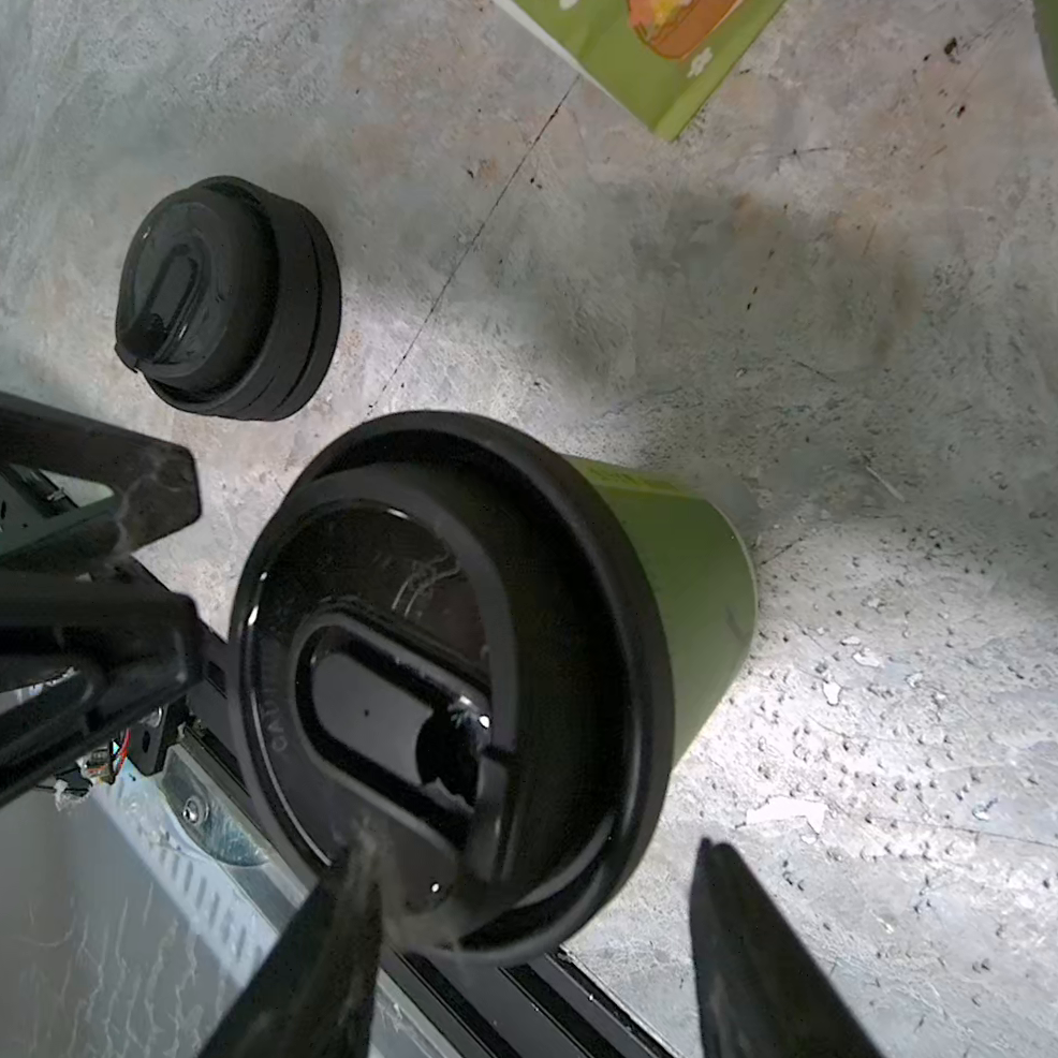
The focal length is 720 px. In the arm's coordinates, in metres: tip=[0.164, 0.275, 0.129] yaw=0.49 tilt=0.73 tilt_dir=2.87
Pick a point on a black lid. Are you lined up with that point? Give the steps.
Black lid: at (455, 692)
Where the gripper would land, going straight down: (557, 859)
Offset right in the picture ~ -0.018 m
Offset up in the picture ~ 0.019 m
Picture right, in the arm's axes = (cos(yaw), sin(yaw)) = (cos(0.49), sin(0.49)) = (0.882, 0.471)
Picture up, in the arm's axes = (-sin(yaw), cos(yaw)) = (-0.471, 0.882)
Move = offset right * picture right + offset up * picture up = -0.018 * (0.882, 0.471) + 0.019 * (-0.471, 0.882) = (-0.025, 0.008) m
New position = tip + move = (0.164, 0.275) + (-0.025, 0.008) = (0.139, 0.283) m
Length of the move = sqrt((-0.025)**2 + 0.008**2) = 0.026 m
Lined up (within 0.02 m)? 0.026 >= 0.02, so no
